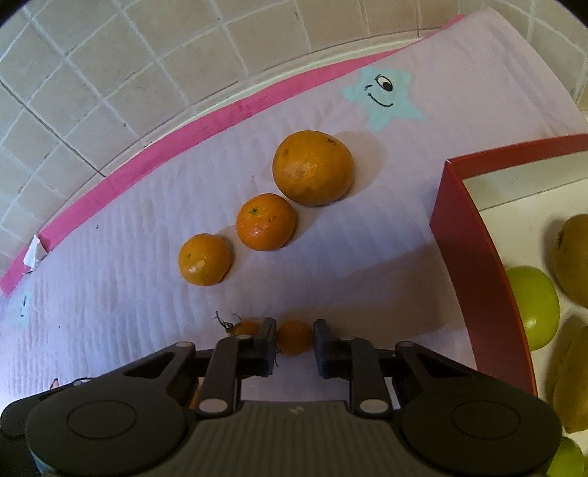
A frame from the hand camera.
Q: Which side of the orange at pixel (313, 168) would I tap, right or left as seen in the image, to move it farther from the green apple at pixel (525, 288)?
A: Right.
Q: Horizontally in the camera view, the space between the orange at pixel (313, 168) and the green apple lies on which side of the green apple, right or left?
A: Left.
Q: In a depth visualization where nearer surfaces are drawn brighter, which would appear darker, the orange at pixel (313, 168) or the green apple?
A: The orange.
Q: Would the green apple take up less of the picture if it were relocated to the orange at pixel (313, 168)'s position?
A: Yes.
